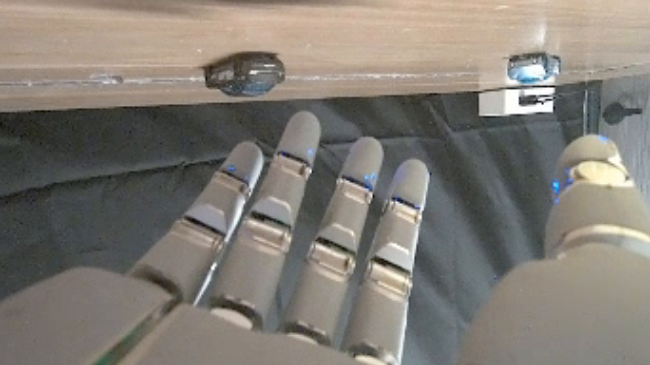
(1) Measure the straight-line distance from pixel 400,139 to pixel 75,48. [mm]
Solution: That's roughly 664 millimeters.
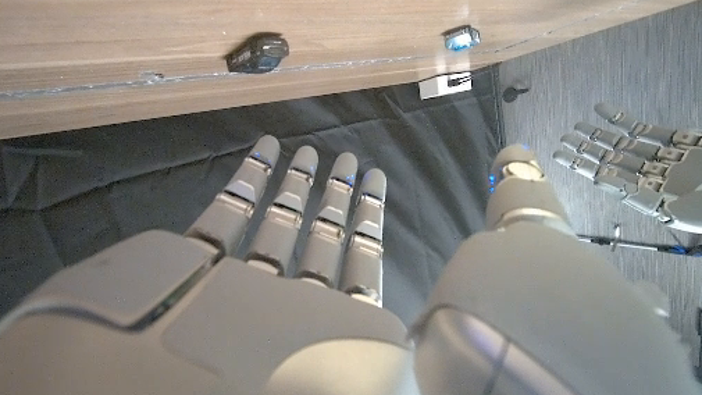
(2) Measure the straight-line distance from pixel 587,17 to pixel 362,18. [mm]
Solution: That's roughly 434 millimeters.
